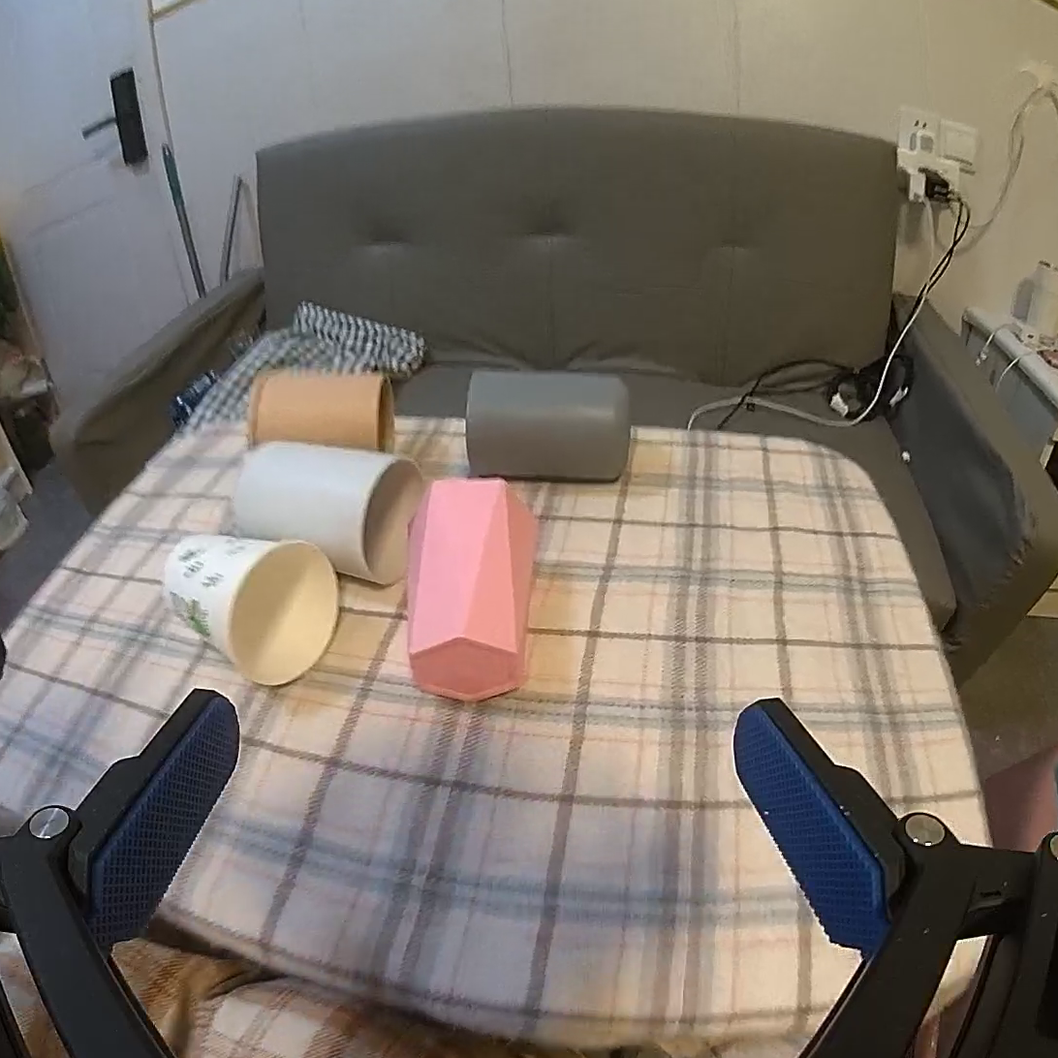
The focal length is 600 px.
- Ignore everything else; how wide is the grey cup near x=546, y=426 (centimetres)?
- About 7.1 cm.
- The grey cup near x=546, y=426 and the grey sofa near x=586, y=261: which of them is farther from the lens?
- Looks like the grey sofa.
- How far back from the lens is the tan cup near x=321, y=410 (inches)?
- 14.6 in.
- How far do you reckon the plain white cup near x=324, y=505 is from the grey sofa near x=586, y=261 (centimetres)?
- Just about 76.5 cm.
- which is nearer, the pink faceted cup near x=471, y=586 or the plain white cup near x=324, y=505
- The closer one is the pink faceted cup.
